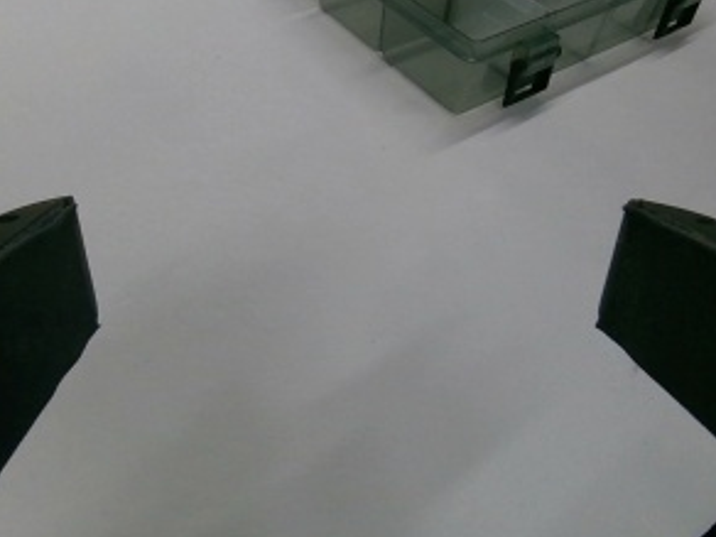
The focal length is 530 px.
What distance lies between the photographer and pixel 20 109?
0.246 m

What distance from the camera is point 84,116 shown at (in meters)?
0.247

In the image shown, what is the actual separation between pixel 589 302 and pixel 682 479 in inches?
2.52

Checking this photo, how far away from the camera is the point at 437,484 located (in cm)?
16.0

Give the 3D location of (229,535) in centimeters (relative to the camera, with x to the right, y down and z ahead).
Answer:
(-3.6, 7.5, 14.6)

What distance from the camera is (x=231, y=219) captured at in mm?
216

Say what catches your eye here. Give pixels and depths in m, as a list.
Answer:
- box (484,20): 0.282 m

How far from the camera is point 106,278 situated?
19.3 centimetres

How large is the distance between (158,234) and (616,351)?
0.577 feet

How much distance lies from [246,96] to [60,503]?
0.647 feet

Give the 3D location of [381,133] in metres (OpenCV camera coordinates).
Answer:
(0.010, -0.064, 0.255)

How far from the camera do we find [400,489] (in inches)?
6.23

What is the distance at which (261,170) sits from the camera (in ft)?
0.768

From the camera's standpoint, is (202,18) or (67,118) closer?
(67,118)

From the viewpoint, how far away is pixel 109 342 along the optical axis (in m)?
0.177

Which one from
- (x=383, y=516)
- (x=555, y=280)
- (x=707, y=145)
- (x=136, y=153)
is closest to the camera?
(x=383, y=516)

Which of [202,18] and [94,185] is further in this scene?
[202,18]

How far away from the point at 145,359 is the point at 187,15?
8.91 inches
